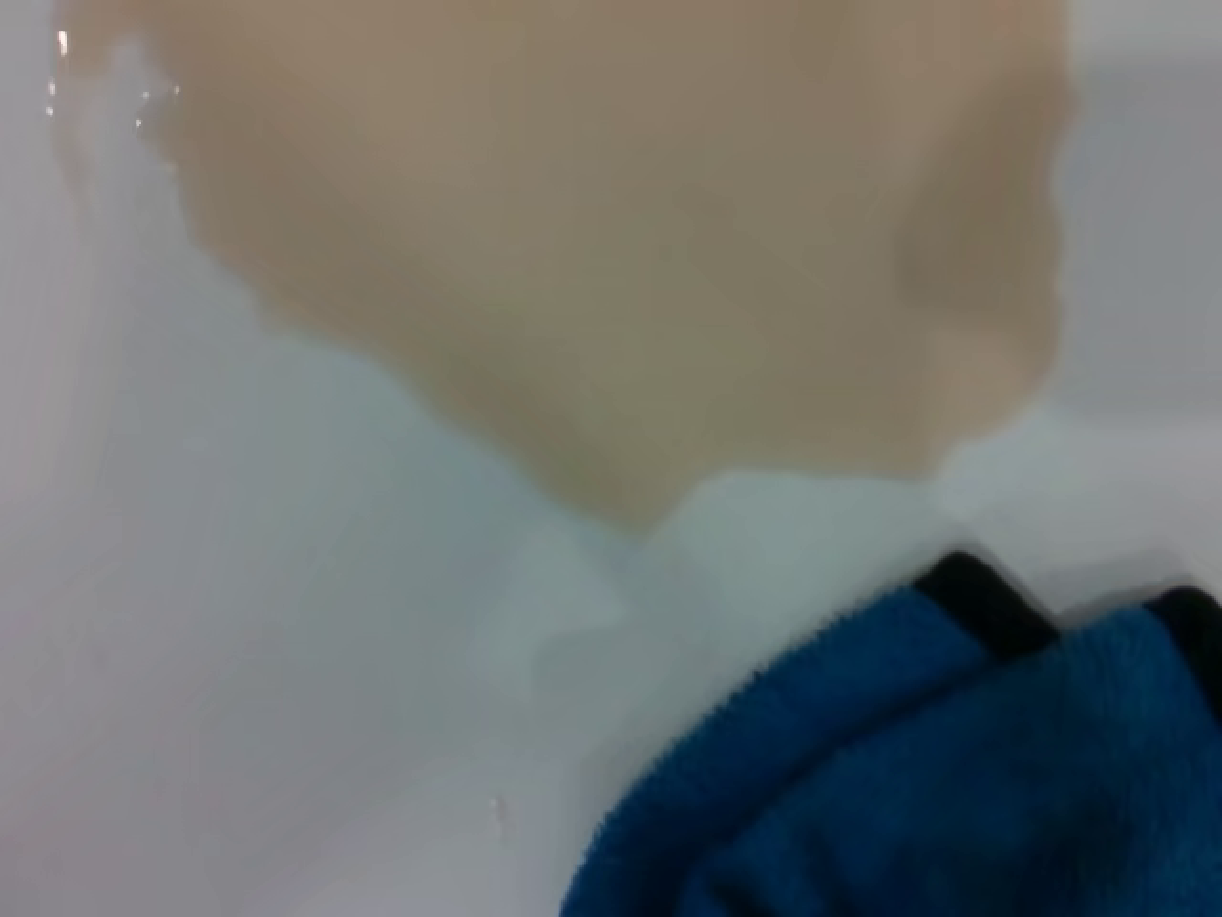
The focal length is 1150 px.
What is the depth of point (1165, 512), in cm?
16.9
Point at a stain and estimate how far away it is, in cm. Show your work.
Pixel: (842, 295)
Opposite edges: (224, 263), (1056, 263)
Size in the image = 1056 - 224 = 832 px
True size ~ 11.8 cm
Distance from the camera = focal length * true size / size in the image = 1150 * 11.8 / 832 = 16.3 cm
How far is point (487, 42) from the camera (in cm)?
16.2
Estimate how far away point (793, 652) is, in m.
0.171
